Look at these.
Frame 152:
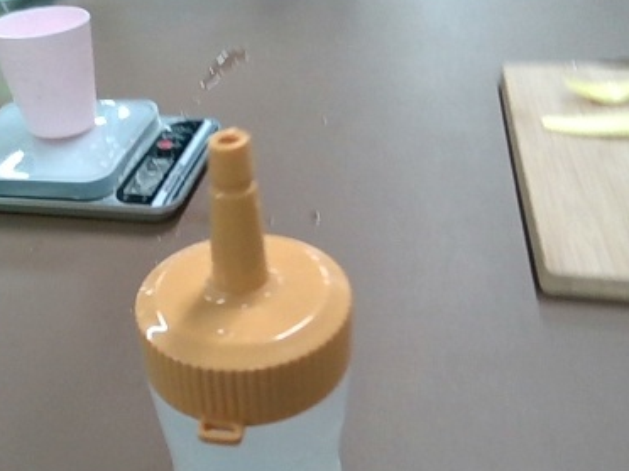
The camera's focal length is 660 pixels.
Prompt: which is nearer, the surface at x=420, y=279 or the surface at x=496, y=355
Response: The surface at x=496, y=355.

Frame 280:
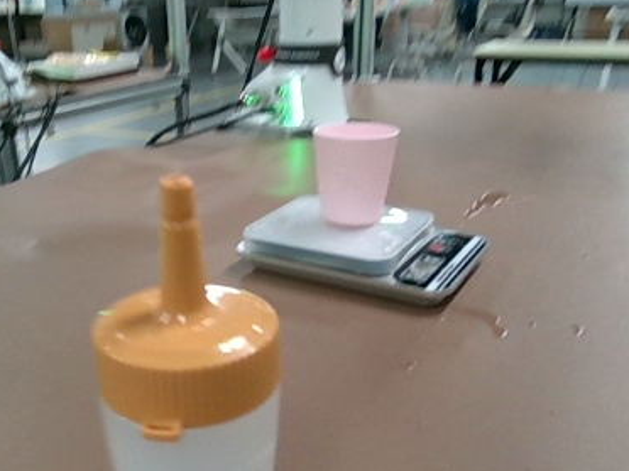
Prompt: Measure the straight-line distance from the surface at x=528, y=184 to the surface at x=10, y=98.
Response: Approximately 1281 mm.

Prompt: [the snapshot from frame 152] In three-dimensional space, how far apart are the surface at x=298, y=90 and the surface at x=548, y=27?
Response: ~314 mm

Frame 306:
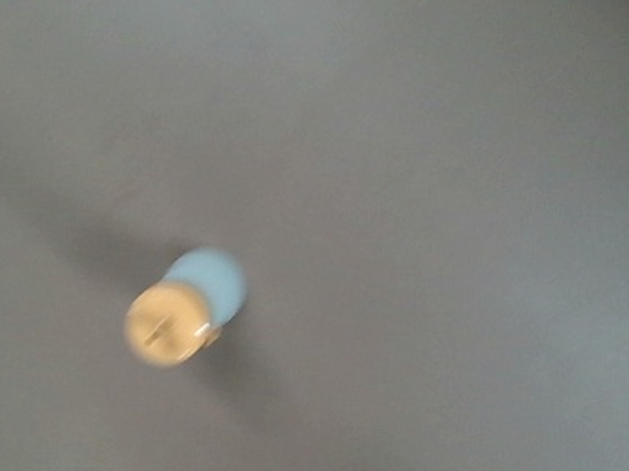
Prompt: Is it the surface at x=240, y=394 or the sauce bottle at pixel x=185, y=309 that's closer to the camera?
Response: The sauce bottle at pixel x=185, y=309 is closer.

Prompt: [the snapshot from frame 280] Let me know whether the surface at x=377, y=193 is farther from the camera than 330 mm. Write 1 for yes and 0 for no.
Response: 1

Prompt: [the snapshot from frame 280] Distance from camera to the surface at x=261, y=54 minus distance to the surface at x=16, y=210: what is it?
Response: 433 mm more distance.

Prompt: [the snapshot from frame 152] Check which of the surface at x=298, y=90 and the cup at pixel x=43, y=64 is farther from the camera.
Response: My answer is the surface at x=298, y=90.

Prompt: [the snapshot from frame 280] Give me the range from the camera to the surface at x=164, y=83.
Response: Depth: 2062 mm.

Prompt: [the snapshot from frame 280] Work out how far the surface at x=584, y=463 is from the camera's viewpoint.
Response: The depth is 369 mm.

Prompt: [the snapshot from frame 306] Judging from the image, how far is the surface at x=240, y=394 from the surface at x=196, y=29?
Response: Roughly 322 mm.

